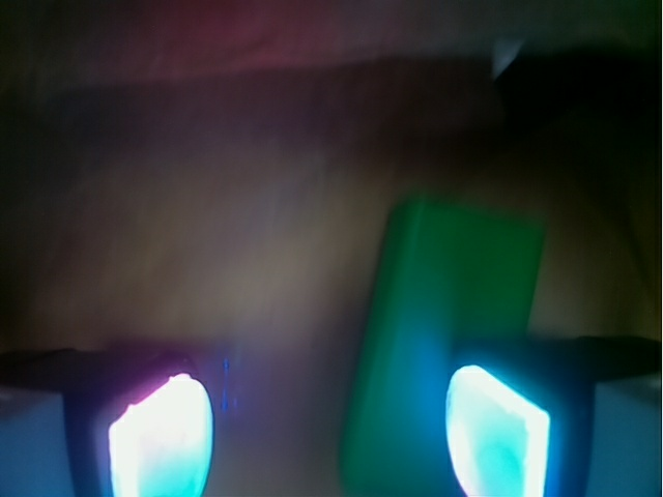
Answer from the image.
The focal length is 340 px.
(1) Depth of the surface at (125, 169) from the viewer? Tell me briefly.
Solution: Somewhere near 9.2cm.
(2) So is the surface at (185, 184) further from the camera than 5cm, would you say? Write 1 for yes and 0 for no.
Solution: 1
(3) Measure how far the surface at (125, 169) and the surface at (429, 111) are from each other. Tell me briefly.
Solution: That's roughly 8.6cm.
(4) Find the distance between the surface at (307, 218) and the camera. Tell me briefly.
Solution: I'd say 9.3cm.
